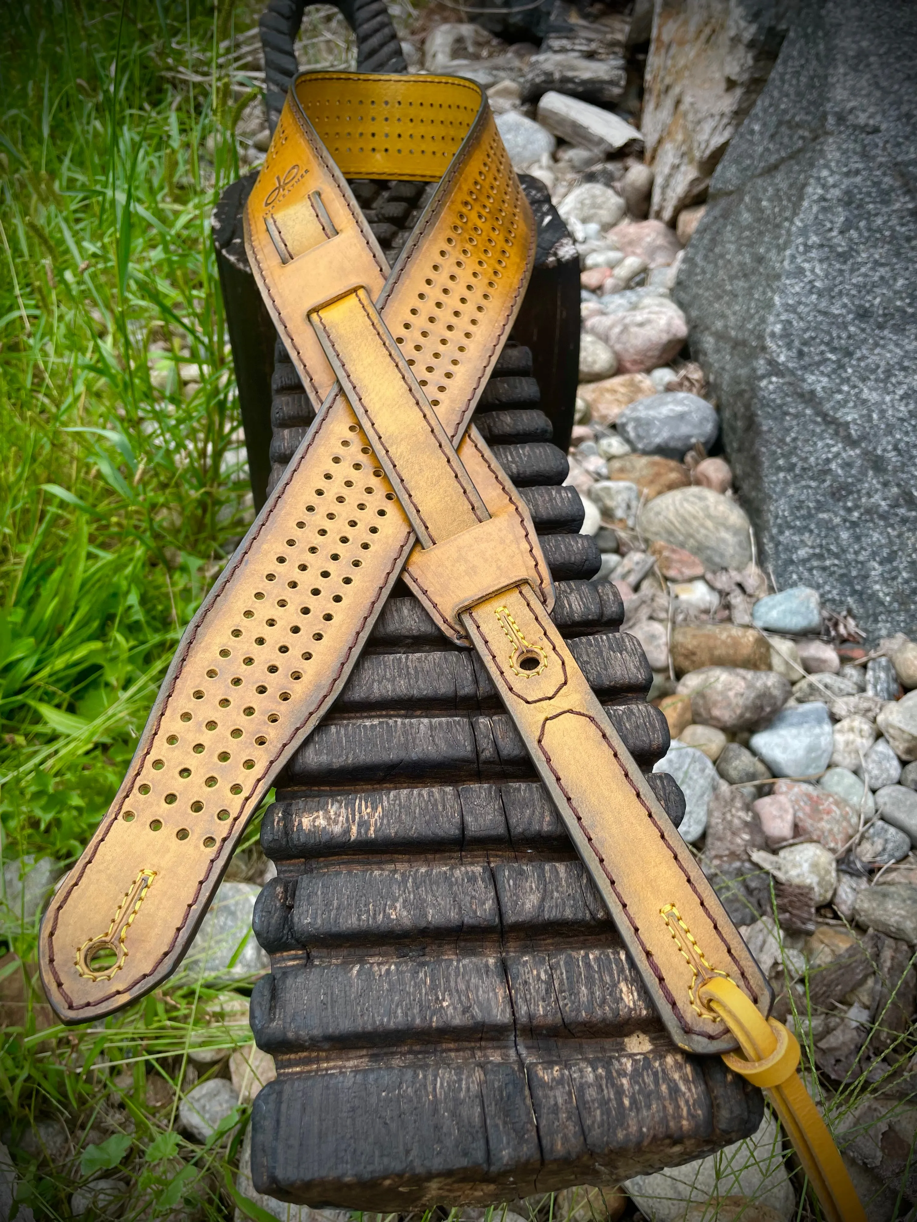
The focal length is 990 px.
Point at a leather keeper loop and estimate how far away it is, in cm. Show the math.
Pixel: (473, 566)
Opposite edges: (417, 592), (529, 543)
Apparent span = √((529 - 417)² + (592 - 543)²) = 122 px
Physical span ≈ 6.0 cm
Depth = focal length · physical span / apparent span = 990 · 6.0 / 122 = 48.7 cm
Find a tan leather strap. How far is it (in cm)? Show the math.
Pixel: (358, 557)
Opposite edges: (146, 990), (395, 81)
Apparent span = √((395 - 146)² + (990 - 81)²) = 942 px
Physical span ≈ 45.8 cm
Depth = focal length · physical span / apparent span = 990 · 45.8 / 942 = 48.1 cm
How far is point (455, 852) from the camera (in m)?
0.415
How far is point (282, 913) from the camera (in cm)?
39.3
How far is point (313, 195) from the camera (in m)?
0.616
